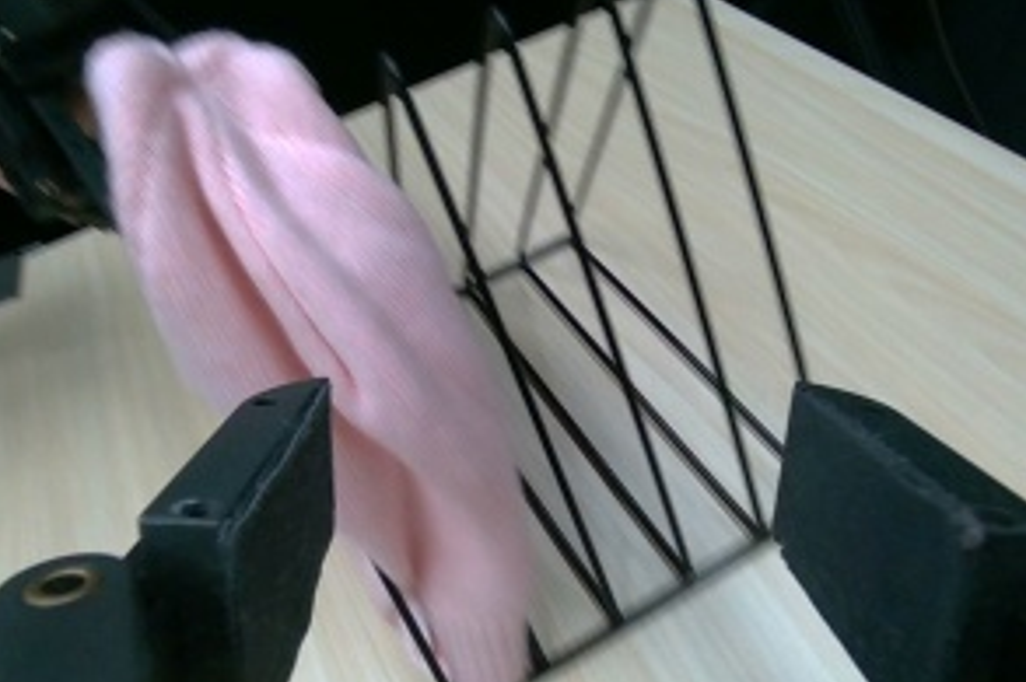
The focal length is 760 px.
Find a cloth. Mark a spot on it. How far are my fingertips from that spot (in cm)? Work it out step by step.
Where the fingertips would meet: pixel (542, 418), depth ≈ 11.2 cm
Cloth: pixel (299, 337), depth ≈ 17.4 cm
Forward = object depth − fingertip depth = 17.4 − 11.2 = 6.2 cm
Right of the fingertips ≈ -5.0 cm
Down from the fingertips ≈ -1.5 cm
Straight-line distance = √(forward² + right² + down²) = √(6.2² + (-5.0)² + (-1.5)²) = 8.1 cm
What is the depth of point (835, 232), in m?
0.382
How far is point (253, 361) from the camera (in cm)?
17.6
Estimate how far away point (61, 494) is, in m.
0.353
